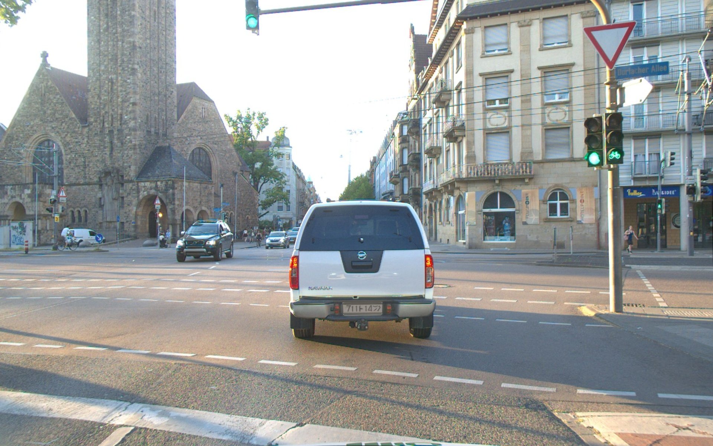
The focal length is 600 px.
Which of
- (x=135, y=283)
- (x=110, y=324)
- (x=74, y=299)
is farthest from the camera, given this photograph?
(x=135, y=283)

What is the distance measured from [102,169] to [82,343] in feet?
219

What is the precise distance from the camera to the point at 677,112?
3716 centimetres

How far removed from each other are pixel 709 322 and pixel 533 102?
33.5 m

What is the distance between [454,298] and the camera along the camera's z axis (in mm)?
11889

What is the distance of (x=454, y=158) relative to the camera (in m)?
46.8

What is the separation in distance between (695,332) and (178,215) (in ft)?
204

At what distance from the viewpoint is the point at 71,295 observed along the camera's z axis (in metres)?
13.8

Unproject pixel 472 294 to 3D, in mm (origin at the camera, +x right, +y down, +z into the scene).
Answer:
(2290, 1491, 12458)

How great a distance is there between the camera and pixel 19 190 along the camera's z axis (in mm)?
68673

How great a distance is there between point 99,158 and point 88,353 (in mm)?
67910

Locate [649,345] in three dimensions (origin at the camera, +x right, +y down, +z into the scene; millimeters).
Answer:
(3472, 1448, 7242)

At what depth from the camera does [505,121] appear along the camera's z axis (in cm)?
4091

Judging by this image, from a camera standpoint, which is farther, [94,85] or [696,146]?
[94,85]

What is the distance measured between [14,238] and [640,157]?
46.5 m

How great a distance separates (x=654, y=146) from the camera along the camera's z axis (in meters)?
37.6

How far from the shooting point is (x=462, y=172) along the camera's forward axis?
4153cm

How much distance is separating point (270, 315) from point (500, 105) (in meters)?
34.5

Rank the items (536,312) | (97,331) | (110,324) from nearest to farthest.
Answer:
(97,331) → (110,324) → (536,312)

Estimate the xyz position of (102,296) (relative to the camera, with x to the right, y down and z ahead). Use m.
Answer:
(-5.75, 1.61, 13.28)

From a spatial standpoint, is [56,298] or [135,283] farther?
[135,283]

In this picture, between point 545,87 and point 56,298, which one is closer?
point 56,298

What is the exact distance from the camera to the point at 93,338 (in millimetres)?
8066
